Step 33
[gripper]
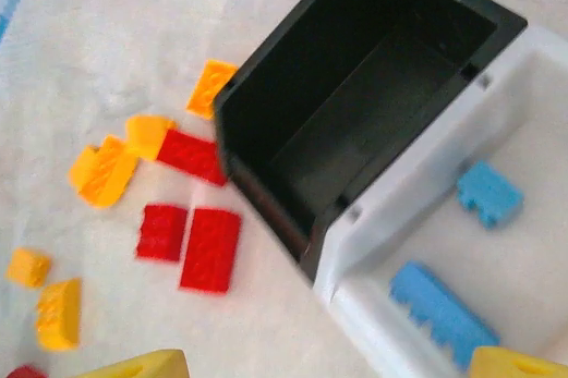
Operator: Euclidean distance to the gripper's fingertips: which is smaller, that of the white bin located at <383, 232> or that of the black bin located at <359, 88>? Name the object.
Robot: The white bin.
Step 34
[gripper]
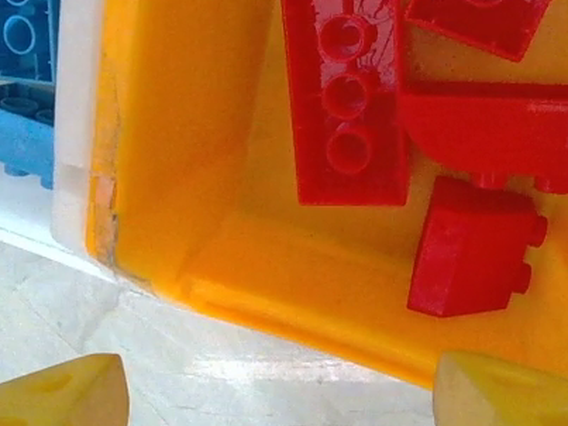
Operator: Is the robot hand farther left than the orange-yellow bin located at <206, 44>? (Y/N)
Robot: N.
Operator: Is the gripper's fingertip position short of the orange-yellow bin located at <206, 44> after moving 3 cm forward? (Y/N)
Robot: Y.
